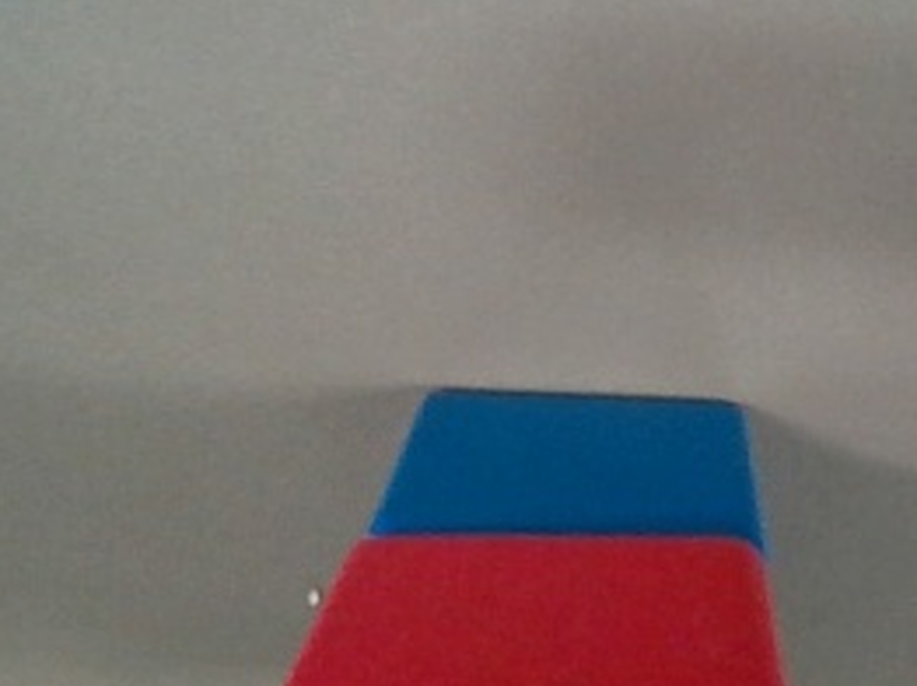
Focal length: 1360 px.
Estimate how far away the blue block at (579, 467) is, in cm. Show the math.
Physical span: about 4.8 cm
Opposite edges: (399, 461), (749, 473)
Span in the image = sqrt((749 - 399)^2 + (473 - 461)^2) = 350 px
Distance from the camera = focal length * physical span / span in the image = 1360 * 4.8 / 350 = 18.7 cm
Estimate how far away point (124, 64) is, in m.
0.193
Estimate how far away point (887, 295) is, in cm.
20.1
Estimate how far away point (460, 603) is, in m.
0.150
